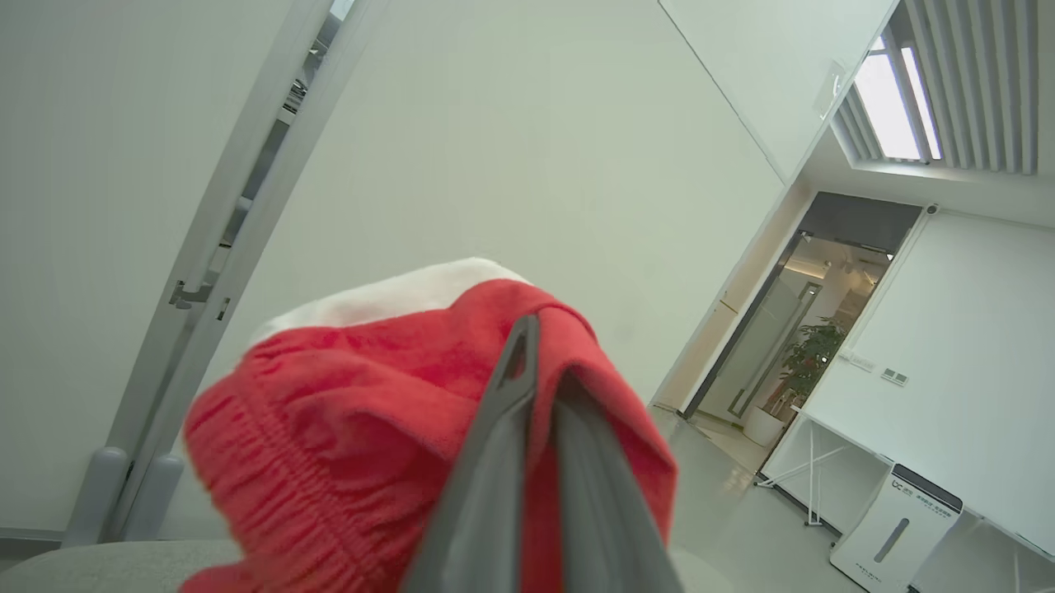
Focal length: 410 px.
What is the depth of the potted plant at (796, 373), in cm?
389.9
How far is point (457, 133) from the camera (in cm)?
57.3
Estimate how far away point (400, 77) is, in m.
0.516
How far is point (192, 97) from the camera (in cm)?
43.9
